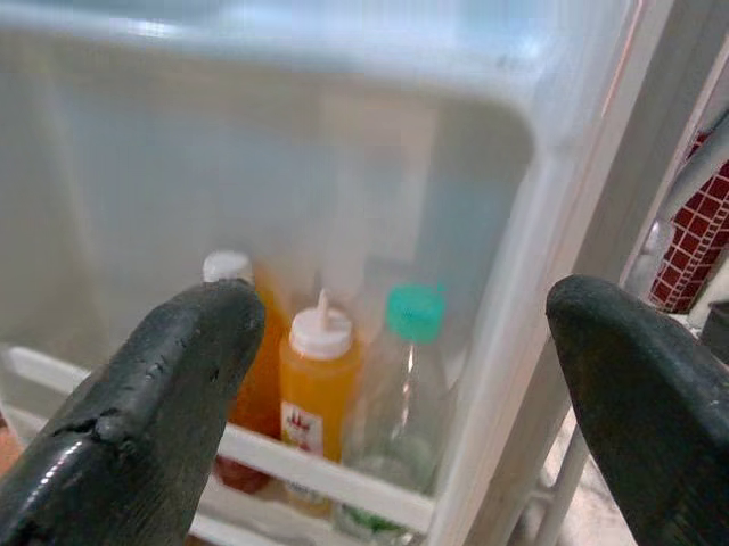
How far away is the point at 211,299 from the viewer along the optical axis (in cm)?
8.0

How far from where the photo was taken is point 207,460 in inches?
2.95

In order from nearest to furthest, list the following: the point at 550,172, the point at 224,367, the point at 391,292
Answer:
the point at 224,367 → the point at 550,172 → the point at 391,292

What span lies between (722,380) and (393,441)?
24.1 cm

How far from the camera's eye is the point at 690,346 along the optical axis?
6.7 centimetres

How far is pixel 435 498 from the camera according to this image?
0.272 m

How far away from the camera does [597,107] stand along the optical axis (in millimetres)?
150

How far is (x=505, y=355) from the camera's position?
0.205 metres

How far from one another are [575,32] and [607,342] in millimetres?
118

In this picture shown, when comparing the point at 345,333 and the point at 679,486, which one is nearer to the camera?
the point at 679,486

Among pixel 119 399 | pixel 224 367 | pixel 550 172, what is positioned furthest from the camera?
pixel 550 172

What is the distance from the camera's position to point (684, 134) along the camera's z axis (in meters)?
0.156

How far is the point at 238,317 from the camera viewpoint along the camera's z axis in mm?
86

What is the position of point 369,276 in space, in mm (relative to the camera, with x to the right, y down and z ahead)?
(3, 6, 280)

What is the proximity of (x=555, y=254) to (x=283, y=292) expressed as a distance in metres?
0.181

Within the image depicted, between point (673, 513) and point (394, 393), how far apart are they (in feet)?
0.711

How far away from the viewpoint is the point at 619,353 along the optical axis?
75 mm

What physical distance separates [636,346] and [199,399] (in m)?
0.068

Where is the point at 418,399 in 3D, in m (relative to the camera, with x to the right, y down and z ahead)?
(0.032, 0.078, 0.271)

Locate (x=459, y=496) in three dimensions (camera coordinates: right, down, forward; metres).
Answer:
(0.053, 0.127, 0.254)

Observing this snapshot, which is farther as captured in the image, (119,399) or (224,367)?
(224,367)

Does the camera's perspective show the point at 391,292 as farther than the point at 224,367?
Yes

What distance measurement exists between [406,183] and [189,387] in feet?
0.656
